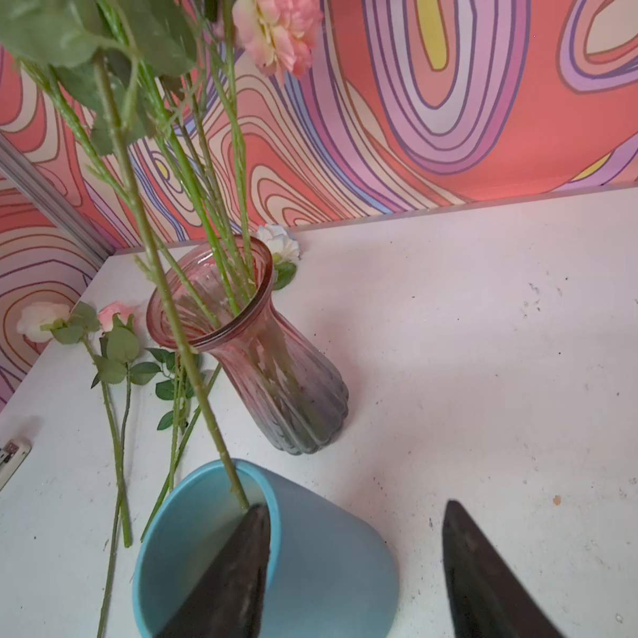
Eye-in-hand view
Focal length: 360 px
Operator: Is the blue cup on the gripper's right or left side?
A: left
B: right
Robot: A
